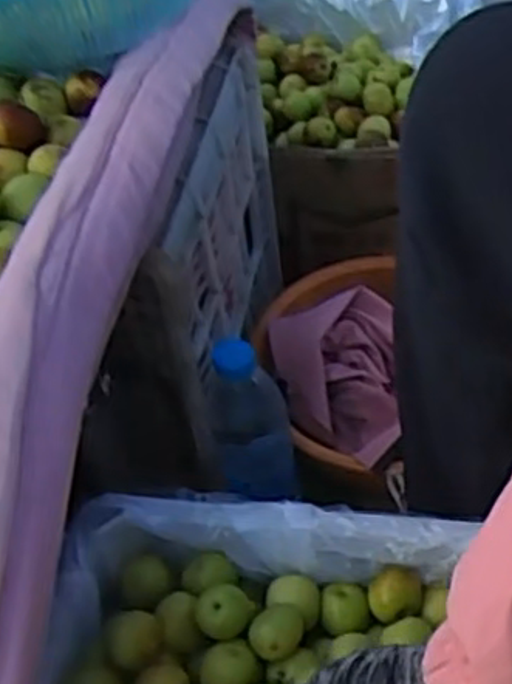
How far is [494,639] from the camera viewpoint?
0.372 meters

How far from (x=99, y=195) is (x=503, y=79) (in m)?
0.244

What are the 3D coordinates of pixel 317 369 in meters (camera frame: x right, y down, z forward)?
(0.057, 0.025, 0.832)

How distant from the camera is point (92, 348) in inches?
20.86

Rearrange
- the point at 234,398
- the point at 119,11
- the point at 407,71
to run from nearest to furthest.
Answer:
the point at 119,11
the point at 234,398
the point at 407,71

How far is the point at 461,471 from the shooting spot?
0.606 meters

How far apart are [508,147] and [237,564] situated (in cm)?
31.3

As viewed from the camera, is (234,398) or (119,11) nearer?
(119,11)

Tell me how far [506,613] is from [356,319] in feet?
1.623

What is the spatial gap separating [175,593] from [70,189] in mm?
252

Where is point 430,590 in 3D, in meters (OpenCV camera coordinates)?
(0.112, 0.158, 0.573)

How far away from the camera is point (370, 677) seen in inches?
17.10

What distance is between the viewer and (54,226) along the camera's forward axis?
53.7 centimetres

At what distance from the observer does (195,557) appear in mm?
595

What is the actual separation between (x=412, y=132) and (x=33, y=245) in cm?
21.8

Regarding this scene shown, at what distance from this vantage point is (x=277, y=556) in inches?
22.91

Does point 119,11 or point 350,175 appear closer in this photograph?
point 119,11

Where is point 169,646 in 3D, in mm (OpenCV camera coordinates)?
(-52, 185, 562)

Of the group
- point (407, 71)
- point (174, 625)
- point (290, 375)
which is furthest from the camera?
point (407, 71)

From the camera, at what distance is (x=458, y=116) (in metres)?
0.461

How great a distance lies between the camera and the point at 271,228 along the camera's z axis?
3.146 ft

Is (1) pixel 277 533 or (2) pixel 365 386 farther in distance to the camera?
(2) pixel 365 386

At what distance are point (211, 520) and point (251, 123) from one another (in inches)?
16.44
